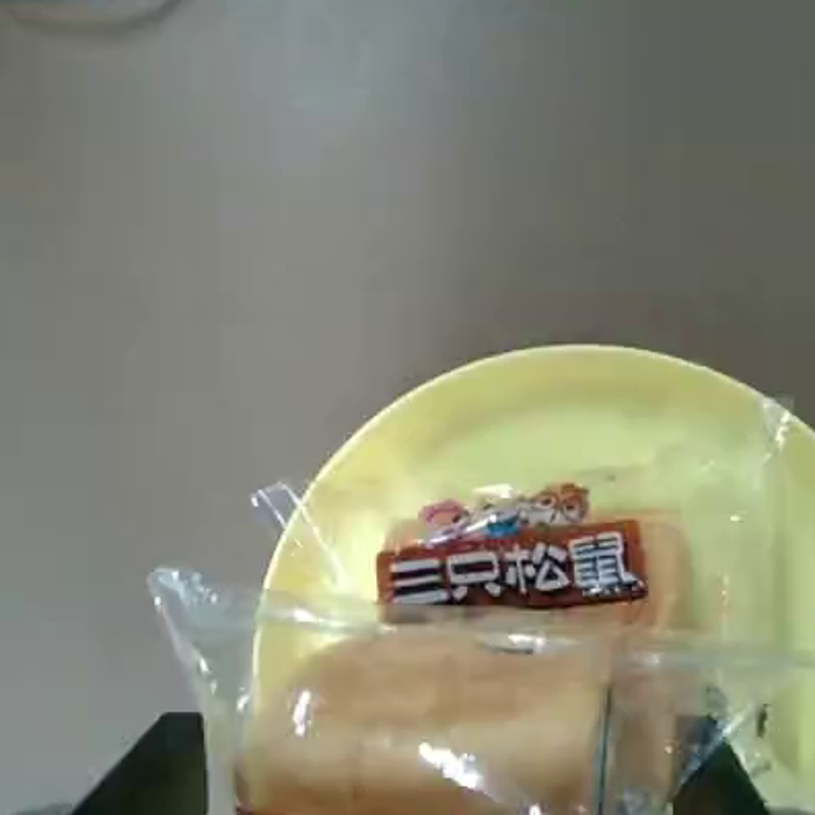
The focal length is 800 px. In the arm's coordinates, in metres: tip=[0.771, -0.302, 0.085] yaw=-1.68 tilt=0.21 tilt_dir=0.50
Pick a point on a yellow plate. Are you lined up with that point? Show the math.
Yellow plate: pixel (509, 416)
Spot straight below the gripper: (444, 727)
Gap right in the image ≈ 0.005 m
Gap up in the image ≈ 0.069 m
Image right, in the arm's axes = (cos(yaw), sin(yaw)) = (cos(-1.68), sin(-1.68)) = (-0.109, -0.994)
Image up, in the arm's axes = (-sin(yaw), cos(yaw)) = (0.994, -0.109)
Move = gap right × image right + gap up × image up = 0.005 × (-0.109, -0.994) + 0.069 × (0.994, -0.109) = (0.068, -0.012) m
Goal = tip + move = (0.771, -0.302) + (0.068, -0.012) = (0.839, -0.314) m
Distance to move = √(0.068² + (-0.012)²) = 0.069 m
Lined up (within 0.02 m)? 0.069 ≥ 0.02, so no
